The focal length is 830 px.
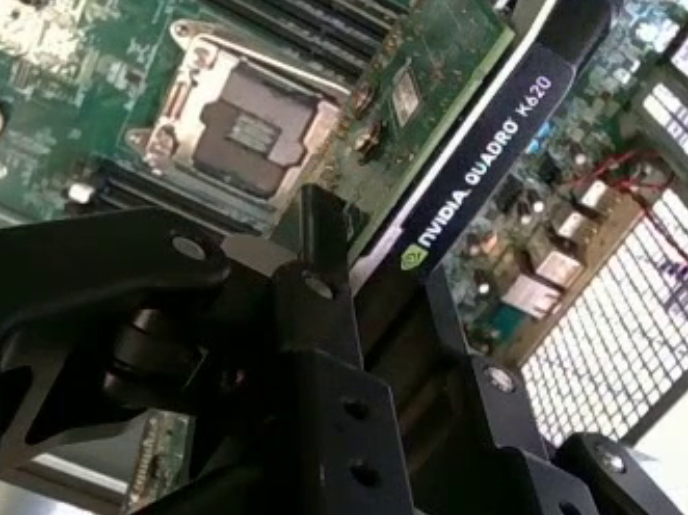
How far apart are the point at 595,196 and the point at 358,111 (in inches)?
9.27

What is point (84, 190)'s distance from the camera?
372 mm

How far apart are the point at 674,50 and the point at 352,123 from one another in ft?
0.789

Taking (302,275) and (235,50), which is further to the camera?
(235,50)

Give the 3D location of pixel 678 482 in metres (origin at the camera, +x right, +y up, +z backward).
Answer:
(0.213, -0.144, -0.521)

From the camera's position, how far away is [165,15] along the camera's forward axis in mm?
350

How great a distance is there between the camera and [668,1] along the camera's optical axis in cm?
35.0

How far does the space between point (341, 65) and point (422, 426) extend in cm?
26.4

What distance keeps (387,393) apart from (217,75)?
28.9 centimetres

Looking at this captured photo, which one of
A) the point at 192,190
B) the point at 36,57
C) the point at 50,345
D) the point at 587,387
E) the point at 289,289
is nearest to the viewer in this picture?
the point at 50,345

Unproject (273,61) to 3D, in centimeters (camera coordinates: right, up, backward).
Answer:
(-3.1, 8.5, -35.7)

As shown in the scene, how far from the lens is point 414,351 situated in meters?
0.128

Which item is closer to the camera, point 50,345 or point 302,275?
point 50,345

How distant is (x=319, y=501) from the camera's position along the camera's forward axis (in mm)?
74

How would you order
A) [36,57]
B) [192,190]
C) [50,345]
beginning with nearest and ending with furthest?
[50,345] < [36,57] < [192,190]

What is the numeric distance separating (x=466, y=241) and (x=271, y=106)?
11.5cm

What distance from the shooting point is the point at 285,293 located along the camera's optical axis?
10.8 centimetres

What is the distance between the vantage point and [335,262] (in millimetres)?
123

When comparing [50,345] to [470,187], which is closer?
[50,345]

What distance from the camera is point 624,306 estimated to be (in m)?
0.340

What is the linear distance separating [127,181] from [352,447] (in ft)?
1.067

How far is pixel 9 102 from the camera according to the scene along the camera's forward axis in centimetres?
36.9

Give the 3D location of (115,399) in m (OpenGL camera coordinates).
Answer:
(-0.029, -0.018, -0.102)
